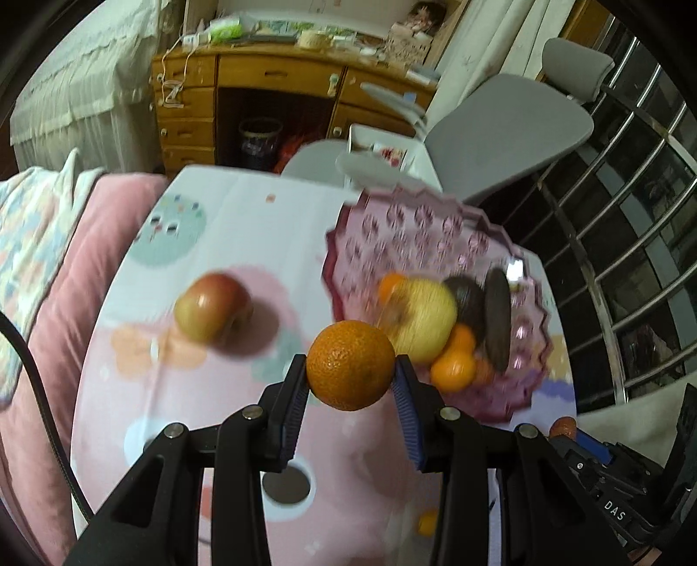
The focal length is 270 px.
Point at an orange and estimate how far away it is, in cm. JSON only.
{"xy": [349, 366], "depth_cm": 9.9}
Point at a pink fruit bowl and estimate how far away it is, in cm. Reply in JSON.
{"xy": [427, 234], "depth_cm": 32.7}
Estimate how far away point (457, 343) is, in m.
0.228
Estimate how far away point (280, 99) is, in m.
1.136
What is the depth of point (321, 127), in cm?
124.1
